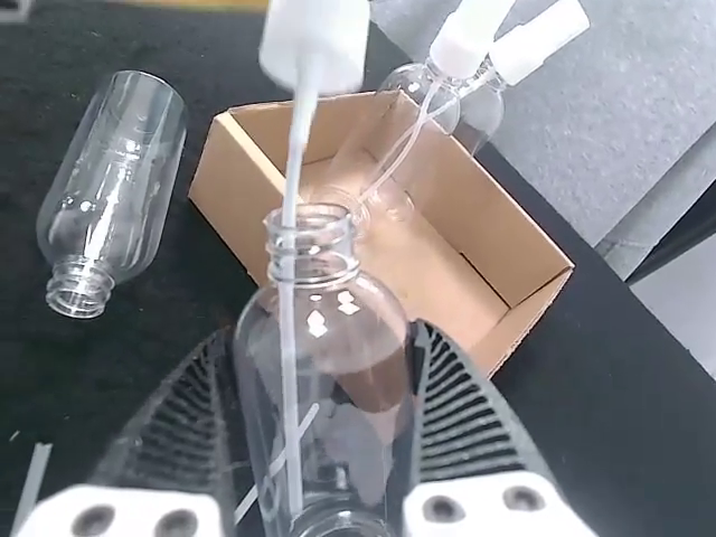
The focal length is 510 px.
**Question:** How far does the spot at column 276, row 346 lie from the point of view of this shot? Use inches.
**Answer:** I'd estimate 4.1 in.

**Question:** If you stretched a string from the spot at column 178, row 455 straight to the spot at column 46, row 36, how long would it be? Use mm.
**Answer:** That's roughly 274 mm.

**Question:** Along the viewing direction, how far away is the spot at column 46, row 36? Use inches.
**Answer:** The spot at column 46, row 36 sits about 10.6 in away.

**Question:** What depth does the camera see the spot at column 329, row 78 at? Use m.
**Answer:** Close to 0.109 m.

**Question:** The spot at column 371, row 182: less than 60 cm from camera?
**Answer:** yes

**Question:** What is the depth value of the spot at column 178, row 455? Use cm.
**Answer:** Around 8.5 cm.

